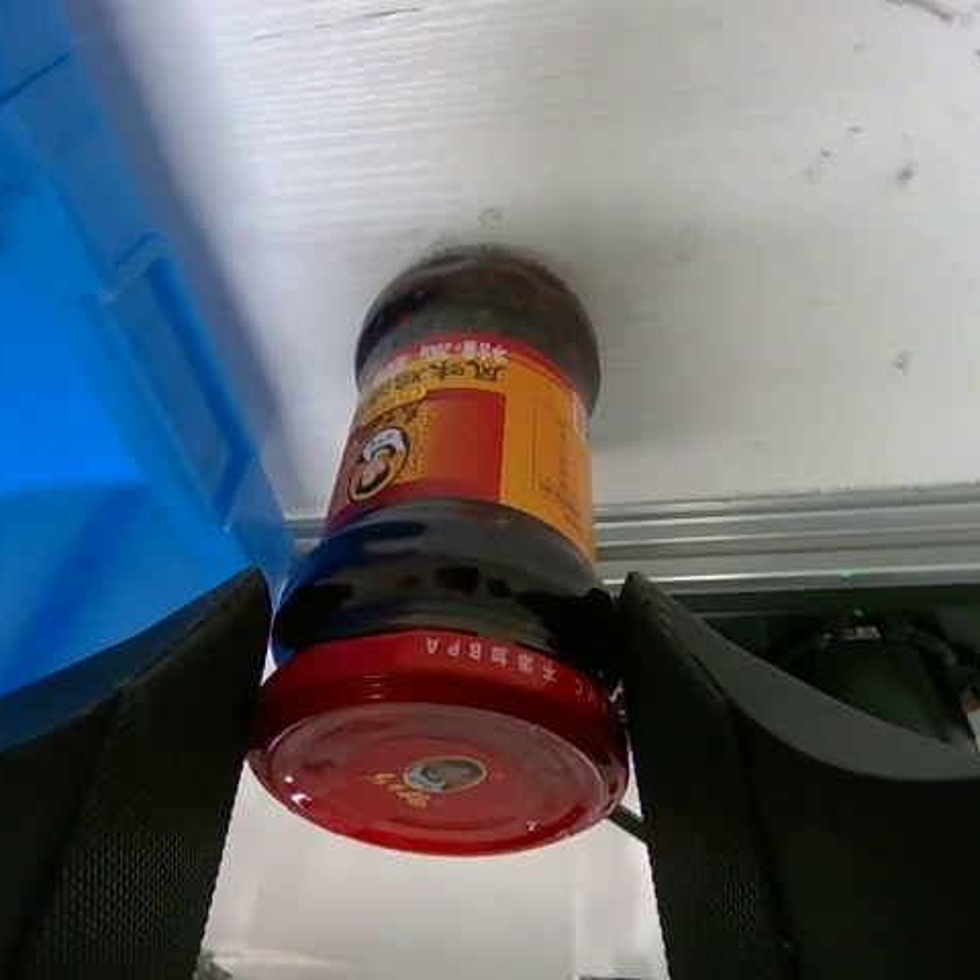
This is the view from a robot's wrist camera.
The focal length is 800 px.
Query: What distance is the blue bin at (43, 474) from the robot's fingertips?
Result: ~0.200 m
